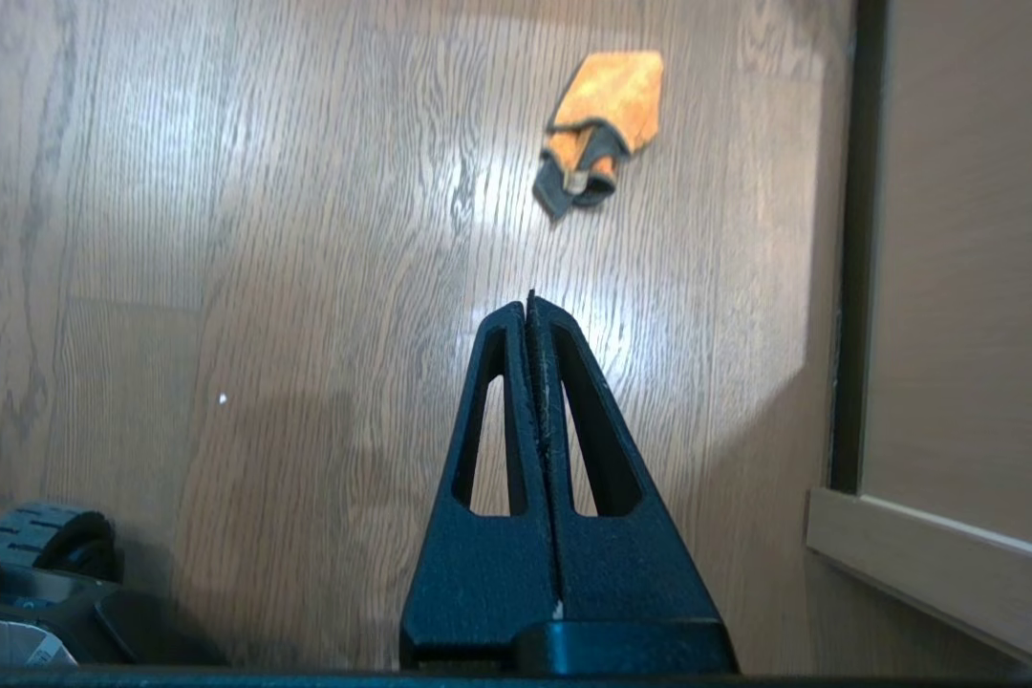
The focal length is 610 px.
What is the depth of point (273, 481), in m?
0.597
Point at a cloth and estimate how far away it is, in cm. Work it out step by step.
Pixel: (604, 120)
Edges: (552, 217), (643, 52)
Span in pixels = sqrt((643 - 552)**2 + (217 - 52)**2) = 188 px
Actual span ~ 19.8 cm
Distance from the camera = focal length * actual span / span in pixels = 610 * 19.8 / 188 = 64.2 cm
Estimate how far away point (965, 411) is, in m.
0.447
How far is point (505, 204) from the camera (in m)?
0.628
